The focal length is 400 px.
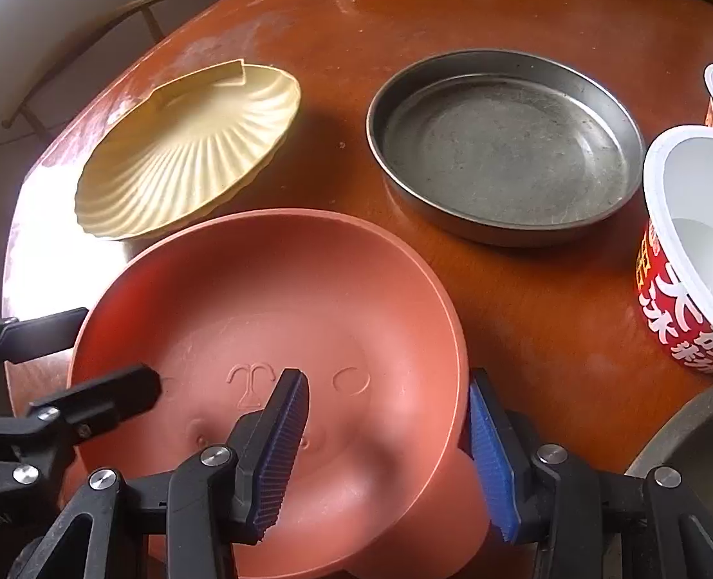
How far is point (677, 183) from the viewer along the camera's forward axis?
0.398ft

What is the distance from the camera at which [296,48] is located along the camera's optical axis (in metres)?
0.27

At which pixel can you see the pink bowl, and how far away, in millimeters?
(279,351), 155 millimeters

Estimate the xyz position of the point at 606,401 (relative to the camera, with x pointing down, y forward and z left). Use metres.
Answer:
(0.043, 0.124, -0.093)

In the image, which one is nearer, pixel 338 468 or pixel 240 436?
pixel 240 436

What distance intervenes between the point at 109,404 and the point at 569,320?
17.4 centimetres

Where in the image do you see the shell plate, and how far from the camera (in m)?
(189, 152), 0.220 m

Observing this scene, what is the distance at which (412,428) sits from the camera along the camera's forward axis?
126 millimetres

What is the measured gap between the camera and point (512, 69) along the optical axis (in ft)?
0.65

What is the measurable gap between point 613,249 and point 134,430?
22.1 centimetres

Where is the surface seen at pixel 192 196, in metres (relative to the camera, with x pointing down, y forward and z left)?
(-0.050, 0.201, 0.090)

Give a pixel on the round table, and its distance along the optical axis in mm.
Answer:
(556,23), 243 mm

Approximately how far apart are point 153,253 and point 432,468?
140mm

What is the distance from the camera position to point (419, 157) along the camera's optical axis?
190mm

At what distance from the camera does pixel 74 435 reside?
10.2cm

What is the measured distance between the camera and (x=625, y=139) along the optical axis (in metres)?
0.16

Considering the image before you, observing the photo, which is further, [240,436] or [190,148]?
[190,148]

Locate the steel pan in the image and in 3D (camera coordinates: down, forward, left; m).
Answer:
(504, 145), at (-0.074, 0.185, -0.076)

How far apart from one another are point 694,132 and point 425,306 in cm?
13.4

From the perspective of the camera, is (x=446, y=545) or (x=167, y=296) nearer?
(x=446, y=545)

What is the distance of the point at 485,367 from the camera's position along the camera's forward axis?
5.52 inches
